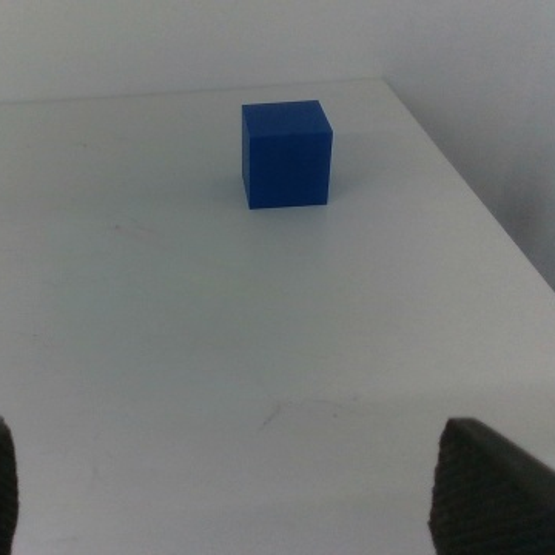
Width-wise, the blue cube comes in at 5.4 cm.
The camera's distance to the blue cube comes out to 42.1 cm.
